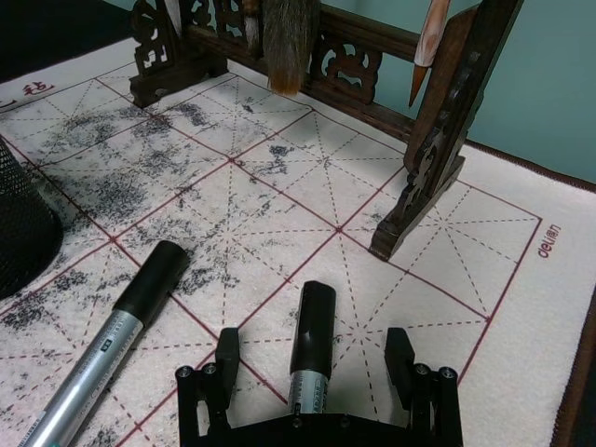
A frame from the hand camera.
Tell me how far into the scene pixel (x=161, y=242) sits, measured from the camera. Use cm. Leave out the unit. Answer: 20.9
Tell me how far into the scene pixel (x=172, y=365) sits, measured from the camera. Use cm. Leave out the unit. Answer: 17.9
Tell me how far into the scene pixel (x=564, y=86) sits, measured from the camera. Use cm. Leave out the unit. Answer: 25.1
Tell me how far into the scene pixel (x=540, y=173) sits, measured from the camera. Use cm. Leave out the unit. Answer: 27.7
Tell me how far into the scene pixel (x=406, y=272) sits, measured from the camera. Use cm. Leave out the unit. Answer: 21.9
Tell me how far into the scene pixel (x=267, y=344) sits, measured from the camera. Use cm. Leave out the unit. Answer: 18.8
